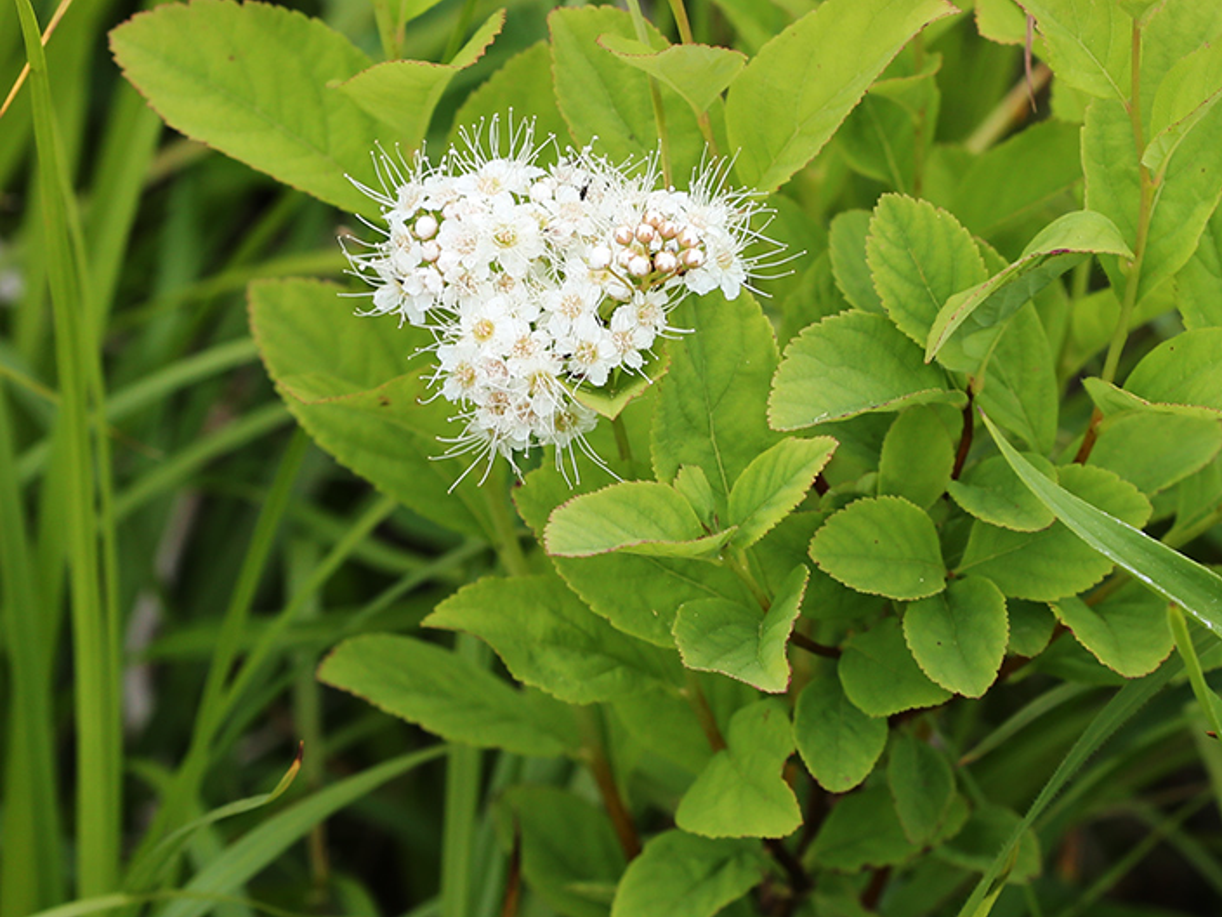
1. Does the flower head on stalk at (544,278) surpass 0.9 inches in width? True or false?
true
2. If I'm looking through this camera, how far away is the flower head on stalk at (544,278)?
12.3 inches
